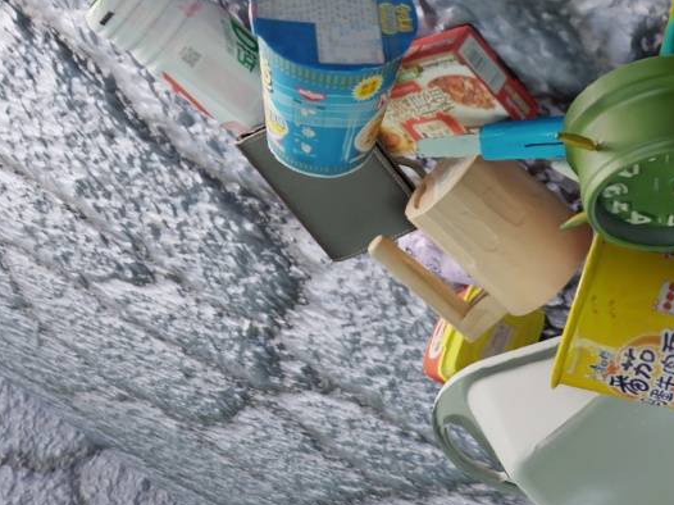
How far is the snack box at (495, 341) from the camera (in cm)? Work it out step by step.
Opposite edges: (422, 367), (544, 314)
Actual size ~ 11.1 cm
Apparent size = sqrt((544 - 422)**2 + (367 - 314)**2) = 133 px
Focal length ~ 1180 px
Distance from the camera = focal length * actual size / apparent size = 1180 * 11.1 / 133 = 98.5 cm
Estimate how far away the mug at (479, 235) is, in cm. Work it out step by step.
Opposite edges: (421, 182), (554, 297)
Actual size ~ 12.2 cm
Apparent size = sqrt((554 - 421)**2 + (297 - 182)**2) = 176 px
Distance from the camera = focal length * actual size / apparent size = 1180 * 12.2 / 176 = 81.8 cm
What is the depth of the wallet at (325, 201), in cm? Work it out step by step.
Opposite edges: (262, 129), (365, 253)
Actual size ~ 11.4 cm
Apparent size = sqrt((365 - 262)**2 + (253 - 129)**2) = 161 px
Distance from the camera = focal length * actual size / apparent size = 1180 * 11.4 / 161 = 83.6 cm
